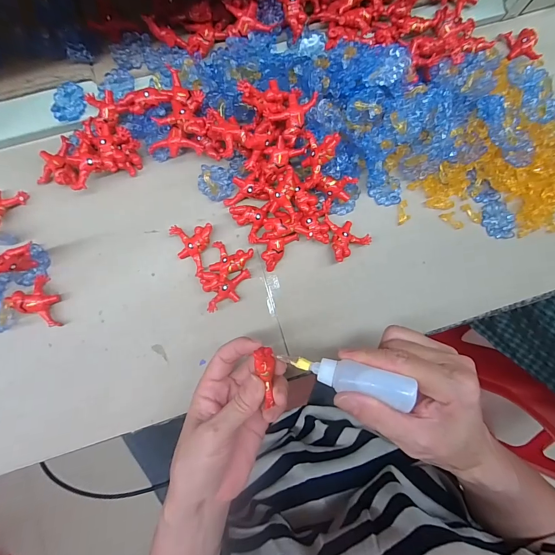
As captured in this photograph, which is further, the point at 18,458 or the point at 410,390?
the point at 18,458

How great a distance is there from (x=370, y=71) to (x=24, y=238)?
353 millimetres

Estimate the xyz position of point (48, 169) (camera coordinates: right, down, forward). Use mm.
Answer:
(-213, -101, 300)

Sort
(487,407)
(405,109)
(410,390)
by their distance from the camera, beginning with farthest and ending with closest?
(487,407) > (405,109) > (410,390)

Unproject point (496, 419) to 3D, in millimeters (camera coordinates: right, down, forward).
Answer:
(650, 417, 952)

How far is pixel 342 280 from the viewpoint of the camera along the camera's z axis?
0.307 meters

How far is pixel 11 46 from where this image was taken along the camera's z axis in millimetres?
295

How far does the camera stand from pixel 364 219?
12.30 inches

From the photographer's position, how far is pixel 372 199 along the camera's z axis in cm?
31.4

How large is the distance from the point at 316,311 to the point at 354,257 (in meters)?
0.064

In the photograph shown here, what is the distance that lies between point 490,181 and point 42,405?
0.472 meters

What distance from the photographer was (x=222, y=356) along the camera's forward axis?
0.264m

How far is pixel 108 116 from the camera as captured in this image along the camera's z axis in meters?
0.297

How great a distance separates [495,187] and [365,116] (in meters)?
0.149

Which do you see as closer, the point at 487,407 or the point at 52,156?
the point at 52,156

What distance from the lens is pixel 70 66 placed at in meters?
0.301

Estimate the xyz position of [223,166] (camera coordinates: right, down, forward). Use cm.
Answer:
(-5.3, -11.1, 31.5)

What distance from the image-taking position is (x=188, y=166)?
317 millimetres

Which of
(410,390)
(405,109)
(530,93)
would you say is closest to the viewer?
(410,390)

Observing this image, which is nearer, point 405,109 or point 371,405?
point 371,405

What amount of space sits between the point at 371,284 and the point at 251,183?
148mm

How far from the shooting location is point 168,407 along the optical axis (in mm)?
301

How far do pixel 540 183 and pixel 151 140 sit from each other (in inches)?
15.07
